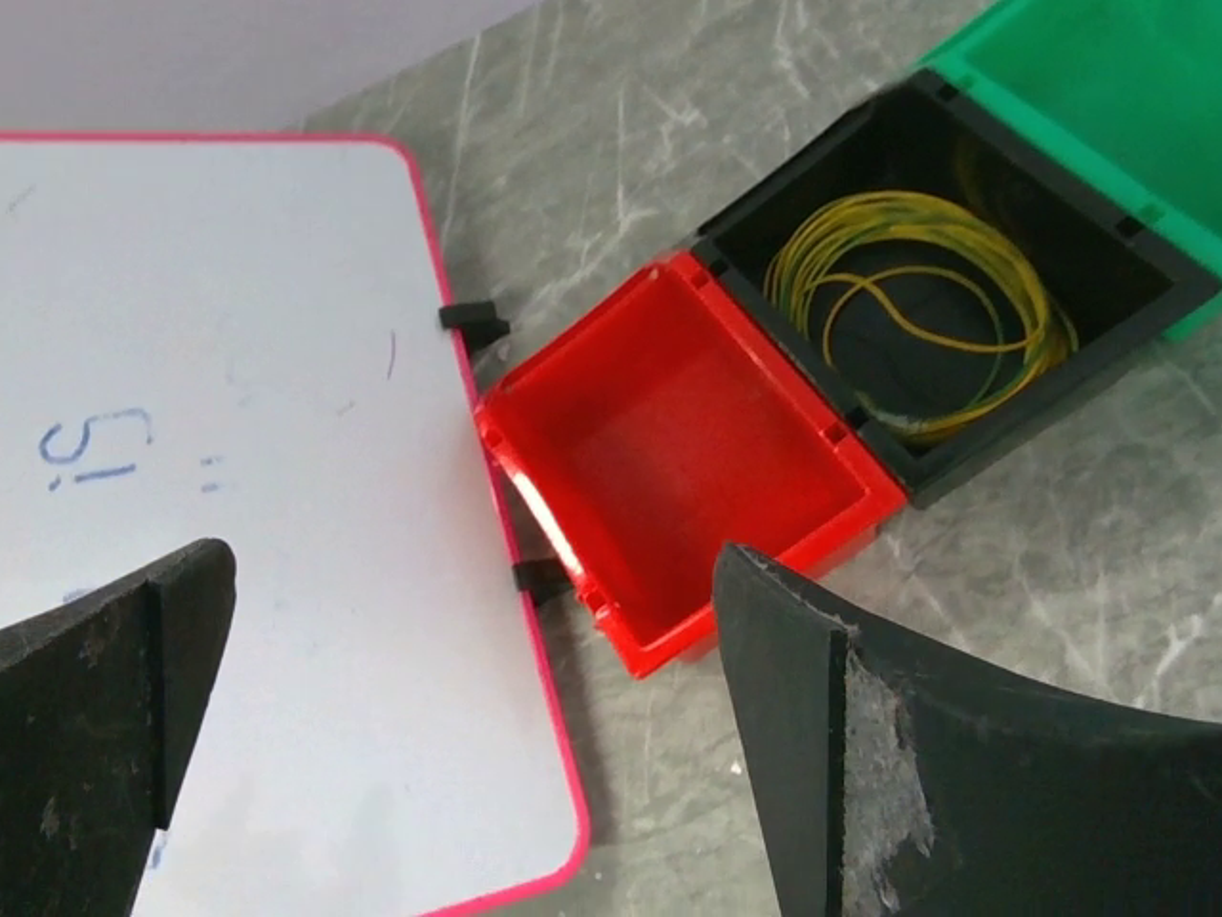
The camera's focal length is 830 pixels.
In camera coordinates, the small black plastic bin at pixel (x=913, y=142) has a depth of 37 centimetres.
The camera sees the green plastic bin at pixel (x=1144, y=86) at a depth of 37 centimetres.
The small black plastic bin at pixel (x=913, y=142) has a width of 12 centimetres.
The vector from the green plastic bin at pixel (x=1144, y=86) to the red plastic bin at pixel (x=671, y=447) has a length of 27 centimetres.
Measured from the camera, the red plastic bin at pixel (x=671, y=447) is 42 centimetres away.
